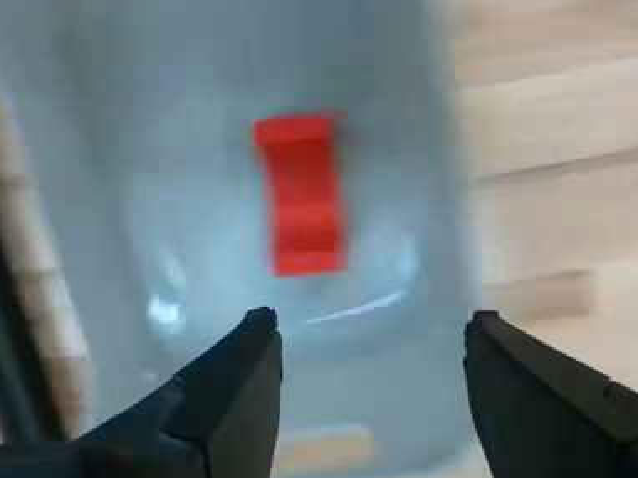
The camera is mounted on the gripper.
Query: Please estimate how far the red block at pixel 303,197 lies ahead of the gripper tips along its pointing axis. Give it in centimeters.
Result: 11.6 cm along the approach axis.
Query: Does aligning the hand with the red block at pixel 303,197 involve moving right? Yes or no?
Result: no
